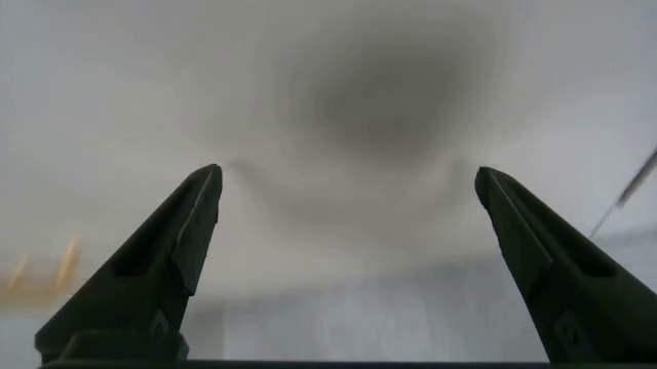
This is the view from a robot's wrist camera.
[request] Depth reading at the surface at (516, 344) in cm? Reply in plain English.
[reply] Depth: 54.8 cm.
